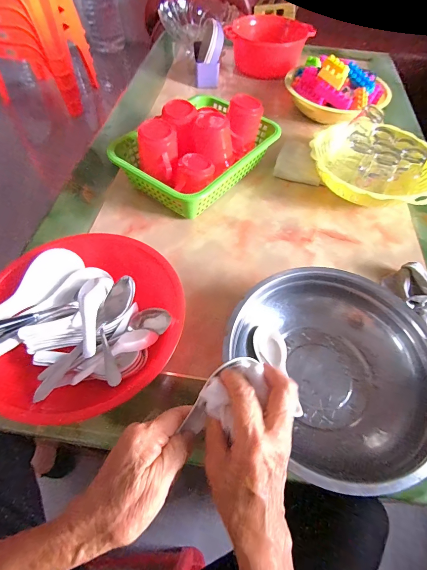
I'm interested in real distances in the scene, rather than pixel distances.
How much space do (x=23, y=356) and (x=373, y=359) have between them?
1.452 feet

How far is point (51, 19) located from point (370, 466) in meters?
1.861

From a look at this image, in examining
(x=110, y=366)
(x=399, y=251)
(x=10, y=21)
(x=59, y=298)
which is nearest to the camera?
(x=110, y=366)

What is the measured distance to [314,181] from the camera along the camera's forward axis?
643mm

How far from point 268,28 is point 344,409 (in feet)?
3.393

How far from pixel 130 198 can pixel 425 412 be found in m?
0.570

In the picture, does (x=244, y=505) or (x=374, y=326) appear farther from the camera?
(x=374, y=326)

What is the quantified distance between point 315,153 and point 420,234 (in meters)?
0.249

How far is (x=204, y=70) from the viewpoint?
0.828m

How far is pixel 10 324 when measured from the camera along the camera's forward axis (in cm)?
36.2

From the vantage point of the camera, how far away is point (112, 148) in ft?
1.833

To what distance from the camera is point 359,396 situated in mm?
401

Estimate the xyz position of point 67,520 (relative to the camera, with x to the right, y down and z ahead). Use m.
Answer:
(-0.106, 0.171, 0.223)

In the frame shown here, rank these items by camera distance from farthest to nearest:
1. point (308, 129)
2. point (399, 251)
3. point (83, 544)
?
point (308, 129)
point (399, 251)
point (83, 544)

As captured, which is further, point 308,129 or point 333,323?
point 308,129

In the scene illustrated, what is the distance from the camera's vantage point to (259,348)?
0.420m

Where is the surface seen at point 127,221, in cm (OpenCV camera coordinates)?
(-15.9, -11.6, 56.7)

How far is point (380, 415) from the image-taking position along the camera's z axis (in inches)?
14.75

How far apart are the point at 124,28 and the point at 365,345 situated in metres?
2.605

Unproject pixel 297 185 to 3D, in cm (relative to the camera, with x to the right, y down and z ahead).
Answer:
(17.4, -20.6, 63.9)

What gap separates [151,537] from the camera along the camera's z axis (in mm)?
691

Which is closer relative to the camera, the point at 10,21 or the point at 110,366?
the point at 110,366

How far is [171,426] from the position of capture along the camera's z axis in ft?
0.851
